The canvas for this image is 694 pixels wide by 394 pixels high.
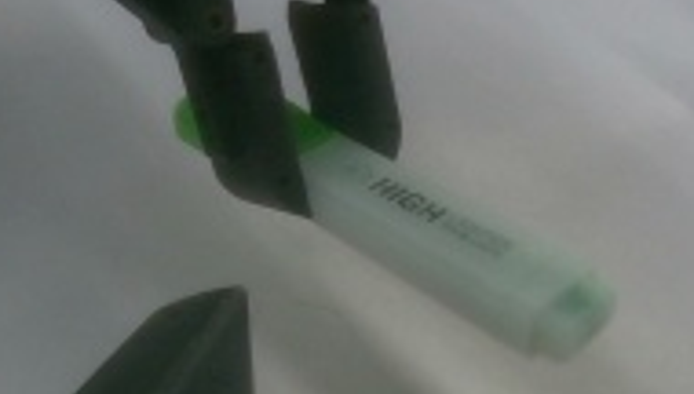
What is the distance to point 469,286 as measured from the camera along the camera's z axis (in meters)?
0.15

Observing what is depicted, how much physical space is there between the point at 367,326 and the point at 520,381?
0.148ft

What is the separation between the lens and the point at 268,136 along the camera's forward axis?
0.18 m

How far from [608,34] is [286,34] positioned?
133mm

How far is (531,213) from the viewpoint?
0.833ft

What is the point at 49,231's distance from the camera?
24.8 cm

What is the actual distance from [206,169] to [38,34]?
104 mm

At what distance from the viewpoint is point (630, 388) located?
204mm

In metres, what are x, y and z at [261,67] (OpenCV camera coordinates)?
(-0.017, -0.026, 0.170)

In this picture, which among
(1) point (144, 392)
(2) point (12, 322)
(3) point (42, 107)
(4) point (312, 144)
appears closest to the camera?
(1) point (144, 392)

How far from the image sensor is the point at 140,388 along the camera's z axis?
0.07 metres

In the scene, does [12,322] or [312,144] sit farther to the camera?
[12,322]

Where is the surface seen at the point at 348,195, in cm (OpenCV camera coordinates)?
(0.1, 0.0, 17.9)

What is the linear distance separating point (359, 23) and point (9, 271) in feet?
0.41

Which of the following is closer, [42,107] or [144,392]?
[144,392]

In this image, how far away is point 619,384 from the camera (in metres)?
0.20

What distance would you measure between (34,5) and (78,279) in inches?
5.97

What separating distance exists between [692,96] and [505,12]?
8.7 cm

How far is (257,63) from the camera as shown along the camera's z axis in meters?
0.17

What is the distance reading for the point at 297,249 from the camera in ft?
0.79

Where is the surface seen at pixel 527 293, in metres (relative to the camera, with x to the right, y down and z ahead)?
(0.035, 0.018, 0.148)

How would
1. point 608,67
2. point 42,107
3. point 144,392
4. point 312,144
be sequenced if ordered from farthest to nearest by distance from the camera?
point 608,67, point 42,107, point 312,144, point 144,392

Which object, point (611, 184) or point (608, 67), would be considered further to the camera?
point (608, 67)
